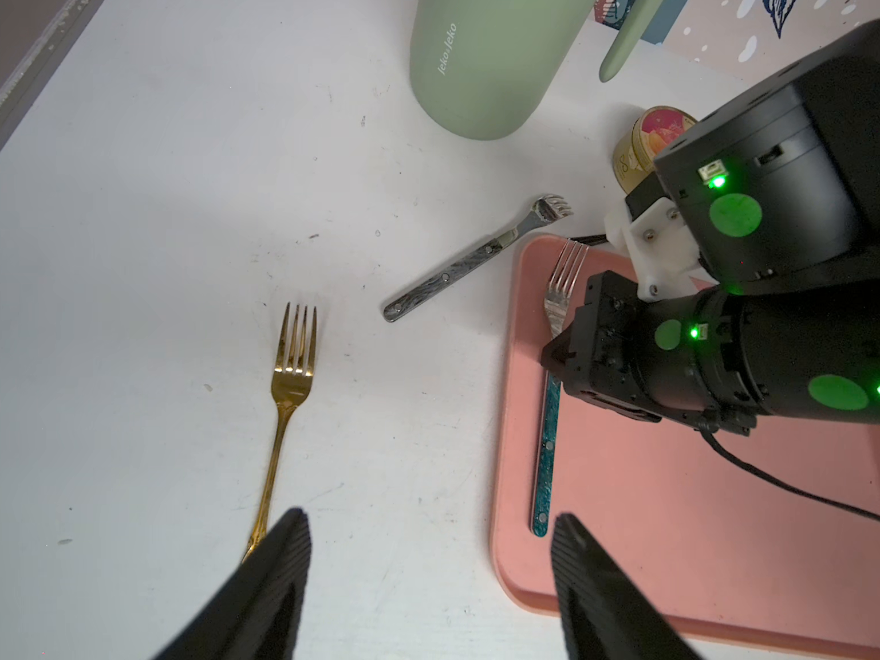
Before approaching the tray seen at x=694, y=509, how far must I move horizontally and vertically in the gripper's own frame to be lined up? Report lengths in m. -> 0.206 m to the right, then 0.183 m down.
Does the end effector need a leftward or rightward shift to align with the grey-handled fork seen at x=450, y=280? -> Right.
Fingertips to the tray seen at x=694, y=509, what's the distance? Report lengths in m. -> About 0.310 m.
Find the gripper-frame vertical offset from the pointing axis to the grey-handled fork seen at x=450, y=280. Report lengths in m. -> 0.034 m down.
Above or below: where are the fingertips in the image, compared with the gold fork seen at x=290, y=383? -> Below.
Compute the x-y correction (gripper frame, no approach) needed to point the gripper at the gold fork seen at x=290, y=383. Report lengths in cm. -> 10.0 cm to the left, then 7.7 cm down.
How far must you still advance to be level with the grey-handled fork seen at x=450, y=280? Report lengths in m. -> About 0.226 m.
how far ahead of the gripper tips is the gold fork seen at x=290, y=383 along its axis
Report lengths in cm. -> About 15.5 cm.
